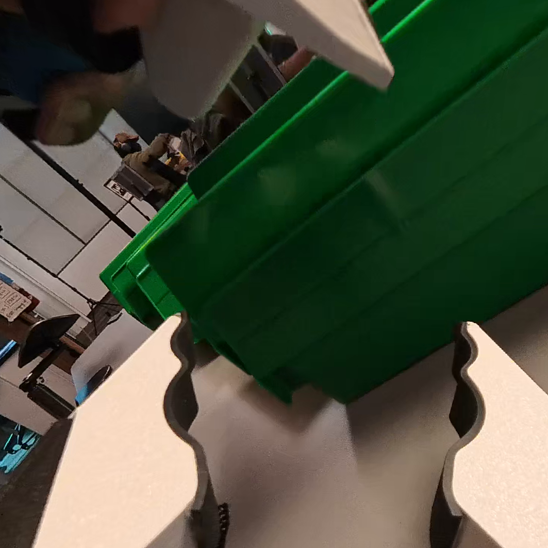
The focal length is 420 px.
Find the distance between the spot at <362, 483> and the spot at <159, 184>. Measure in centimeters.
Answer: 423.0 centimetres
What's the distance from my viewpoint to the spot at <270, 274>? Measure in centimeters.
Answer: 17.2 centimetres
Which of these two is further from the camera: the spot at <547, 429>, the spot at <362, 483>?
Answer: The spot at <362, 483>
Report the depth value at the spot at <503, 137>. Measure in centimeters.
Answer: 14.8 centimetres
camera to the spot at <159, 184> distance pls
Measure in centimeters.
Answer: 418.8 centimetres
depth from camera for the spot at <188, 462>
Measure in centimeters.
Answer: 7.5 centimetres
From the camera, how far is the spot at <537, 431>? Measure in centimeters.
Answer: 7.6 centimetres
